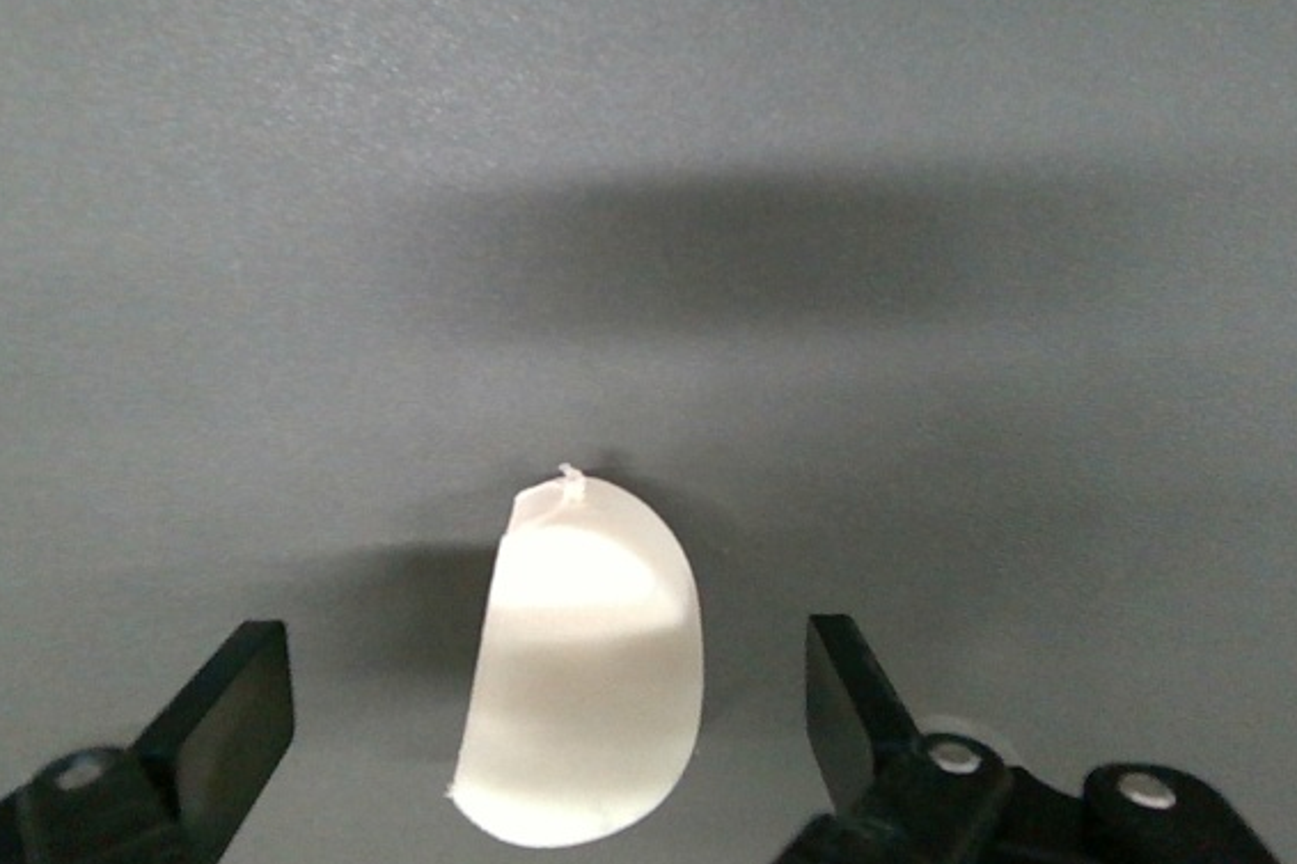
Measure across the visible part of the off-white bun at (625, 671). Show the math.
Physical size ≈ 4.1 cm
Edges: (480, 642), (705, 687)
Apparent size = √((705 − 480)² + (687 − 642)²) = 229 px
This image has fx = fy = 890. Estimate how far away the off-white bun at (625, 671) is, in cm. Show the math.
Depth = focal length × physical size / apparent size = 890 × 4.1 / 229 = 15.9 cm
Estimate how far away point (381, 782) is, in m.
0.198
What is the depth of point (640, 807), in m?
0.158
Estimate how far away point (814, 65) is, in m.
0.162
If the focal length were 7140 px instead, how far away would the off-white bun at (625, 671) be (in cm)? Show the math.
Depth = focal length × physical size / apparent size = 7140 × 4.1 / 229 = 127.8 cm
